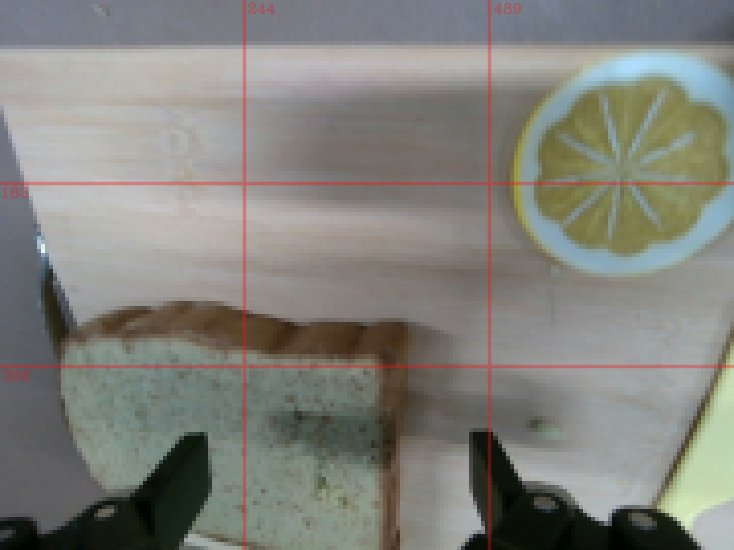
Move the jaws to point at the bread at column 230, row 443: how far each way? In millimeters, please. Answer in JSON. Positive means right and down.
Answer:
{"right_mm": -44, "down_mm": 7}
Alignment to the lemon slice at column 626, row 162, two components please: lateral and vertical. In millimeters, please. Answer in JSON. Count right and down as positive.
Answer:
{"right_mm": 78, "down_mm": -95}
